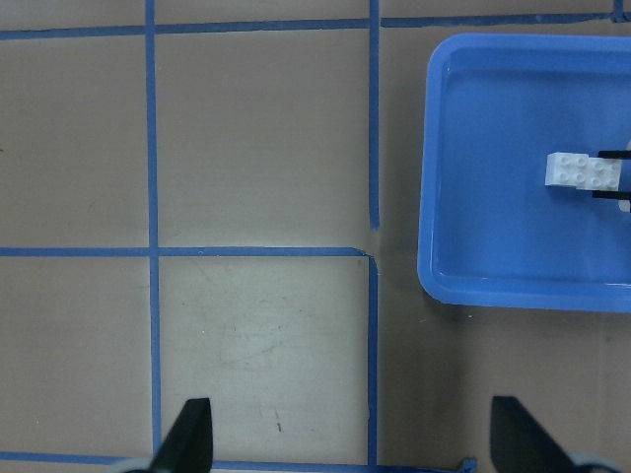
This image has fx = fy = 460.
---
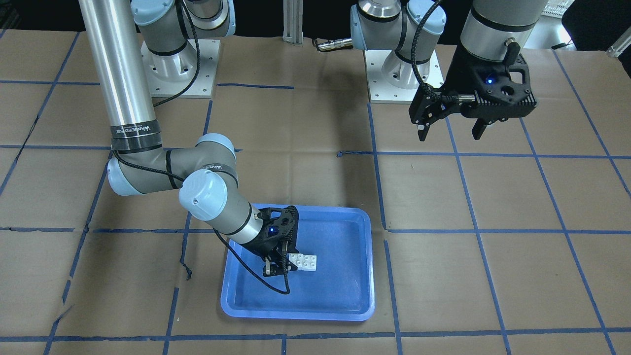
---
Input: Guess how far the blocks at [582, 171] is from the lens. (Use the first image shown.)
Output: approx. 0.451m
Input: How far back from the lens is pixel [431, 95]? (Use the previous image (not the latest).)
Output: approx. 0.447m
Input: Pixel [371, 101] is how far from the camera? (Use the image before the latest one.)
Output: approx. 0.483m
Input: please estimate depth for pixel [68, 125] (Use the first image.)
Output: approx. 0.505m
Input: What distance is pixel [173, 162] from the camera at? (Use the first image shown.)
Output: approx. 0.500m
